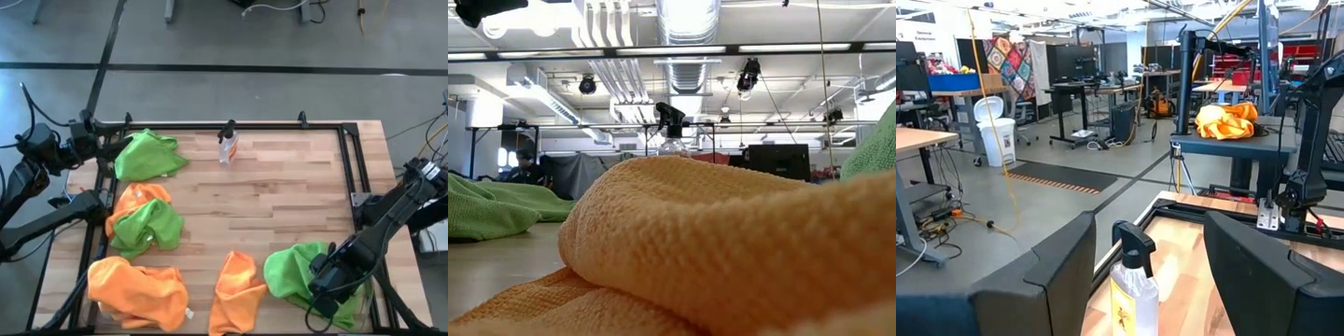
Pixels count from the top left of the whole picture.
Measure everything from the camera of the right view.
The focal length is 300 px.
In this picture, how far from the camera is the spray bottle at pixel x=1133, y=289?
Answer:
0.42 m or so.
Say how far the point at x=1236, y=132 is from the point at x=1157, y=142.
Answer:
Just about 3.87 m.
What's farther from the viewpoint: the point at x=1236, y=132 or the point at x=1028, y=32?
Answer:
I'd go with the point at x=1028, y=32.
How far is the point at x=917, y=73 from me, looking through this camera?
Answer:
Close to 2.76 m.
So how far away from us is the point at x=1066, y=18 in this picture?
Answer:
Estimated at 5.35 m.
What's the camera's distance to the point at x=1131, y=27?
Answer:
About 5.39 m.
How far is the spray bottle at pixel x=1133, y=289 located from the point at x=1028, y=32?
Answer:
It comes to 5.95 m.
